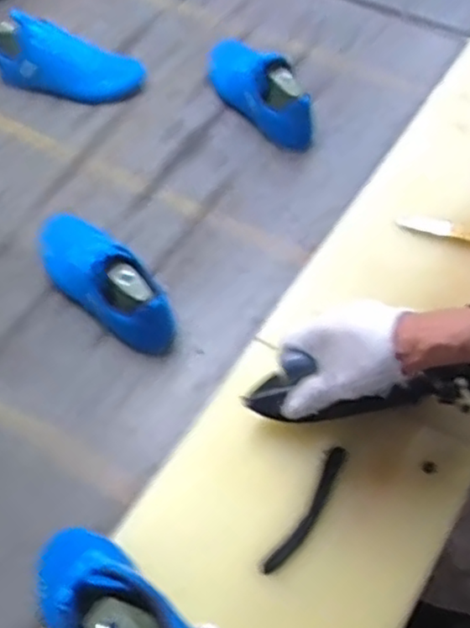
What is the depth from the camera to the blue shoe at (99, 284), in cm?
77.0
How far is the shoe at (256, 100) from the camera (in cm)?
93.0
